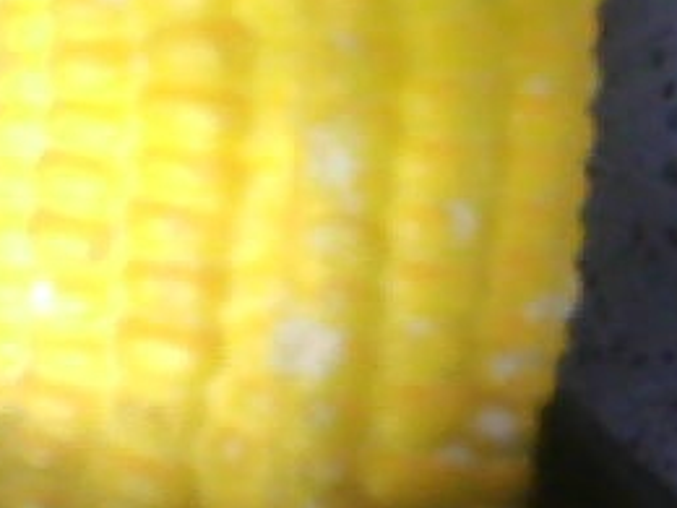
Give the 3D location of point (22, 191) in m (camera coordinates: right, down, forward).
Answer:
(-0.022, -0.004, 0.088)

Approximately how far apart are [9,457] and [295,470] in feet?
0.07

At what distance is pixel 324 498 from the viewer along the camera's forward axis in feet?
0.28

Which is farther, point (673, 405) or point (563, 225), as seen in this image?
point (673, 405)

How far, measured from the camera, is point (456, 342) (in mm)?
88

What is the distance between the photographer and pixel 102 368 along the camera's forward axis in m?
0.09

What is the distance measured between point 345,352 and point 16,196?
25mm

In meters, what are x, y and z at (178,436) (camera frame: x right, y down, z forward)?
(-0.011, 0.012, 0.085)

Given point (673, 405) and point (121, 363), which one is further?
point (673, 405)

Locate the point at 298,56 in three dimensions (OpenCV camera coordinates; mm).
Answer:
(-3, -13, 82)

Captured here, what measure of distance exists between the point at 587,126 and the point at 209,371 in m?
0.03

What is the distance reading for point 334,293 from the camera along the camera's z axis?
8.4cm

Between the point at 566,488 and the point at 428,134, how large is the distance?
0.103 ft

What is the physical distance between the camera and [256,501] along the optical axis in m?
0.09

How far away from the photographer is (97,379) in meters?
0.09

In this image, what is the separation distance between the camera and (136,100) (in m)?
0.08

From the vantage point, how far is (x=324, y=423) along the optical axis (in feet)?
0.28

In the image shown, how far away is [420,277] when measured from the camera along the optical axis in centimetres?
8.6
